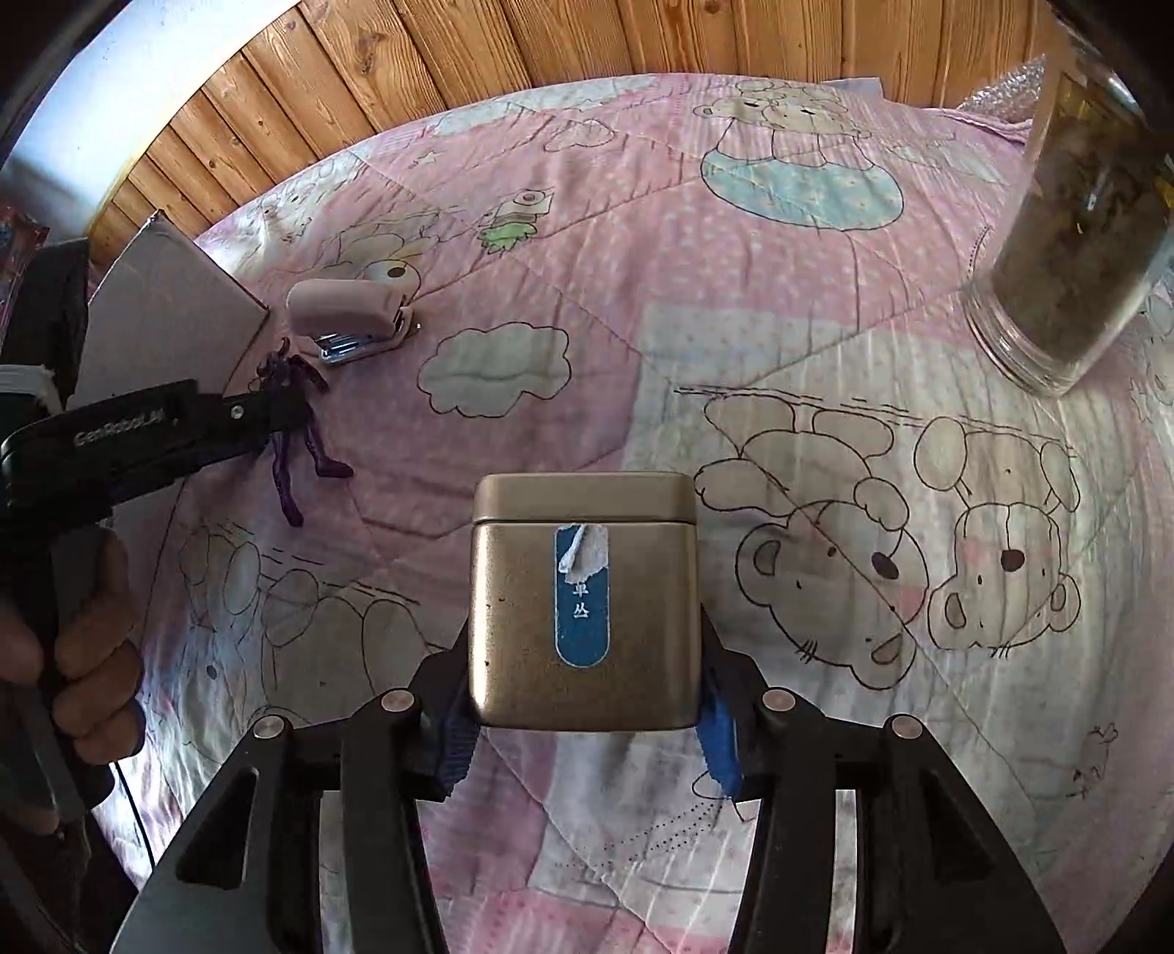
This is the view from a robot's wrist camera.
The span of the gold tin from edge to edge is 4 cm.
The gold tin appears at a camera distance of 8 cm.
